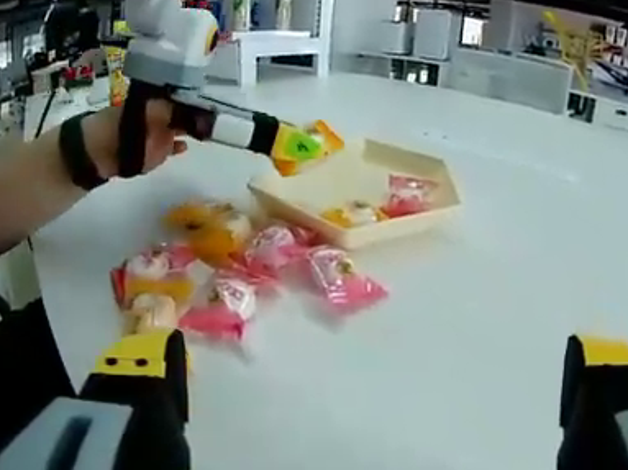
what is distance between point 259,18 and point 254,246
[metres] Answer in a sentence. The direct distance between point 259,18 and point 254,246 works out to 1.233 metres.
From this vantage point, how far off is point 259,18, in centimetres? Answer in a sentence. The z-distance from the camera to point 259,18 is 114.8 centimetres.
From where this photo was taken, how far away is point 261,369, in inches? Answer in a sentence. The depth of point 261,369 is 7.5 inches.
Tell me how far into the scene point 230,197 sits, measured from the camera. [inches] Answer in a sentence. In this image, the depth of point 230,197 is roughly 14.5 inches.
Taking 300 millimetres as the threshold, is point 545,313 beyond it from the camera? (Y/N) N
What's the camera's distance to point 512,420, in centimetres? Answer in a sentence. The depth of point 512,420 is 14.7 centimetres.
